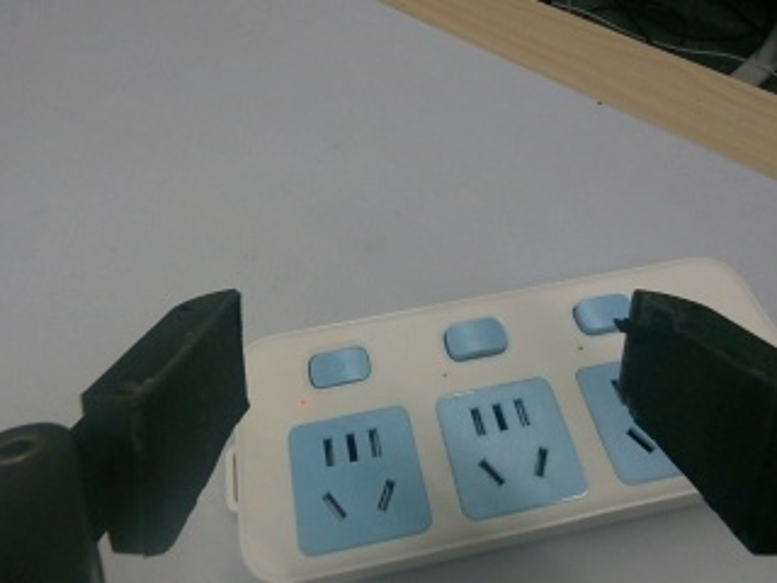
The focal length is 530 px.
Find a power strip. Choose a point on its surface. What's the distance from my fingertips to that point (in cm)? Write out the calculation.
Where the fingertips would meet: pixel (426, 321), depth ≈ 11.2 cm
Power strip: pixel (440, 443), depth ≈ 14.5 cm
Forward = object depth - fingertip depth = 14.5 - 11.2 = 3.3 cm
Right of the fingertips ≈ 0.6 cm
Down from the fingertips ≈ 3.5 cm
Total distance = √(forward² + right² + down²) = √(3.3² + 0.6² + 3.5²) = 4.8 cm
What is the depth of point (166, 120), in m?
0.273
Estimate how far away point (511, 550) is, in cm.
15.5
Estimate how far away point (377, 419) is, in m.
0.149
